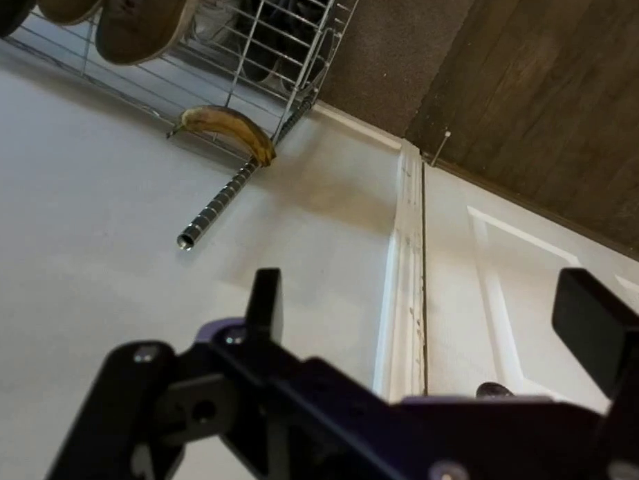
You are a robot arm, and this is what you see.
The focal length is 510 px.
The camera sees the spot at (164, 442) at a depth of 11.1cm.
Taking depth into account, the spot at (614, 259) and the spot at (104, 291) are 137.9cm apart.
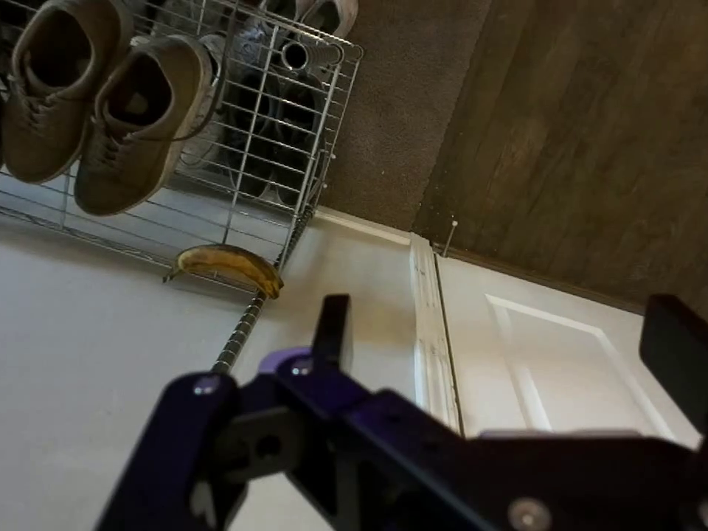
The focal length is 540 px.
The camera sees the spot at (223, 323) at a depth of 84.6cm.
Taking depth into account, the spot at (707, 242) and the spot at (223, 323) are 140.2cm apart.
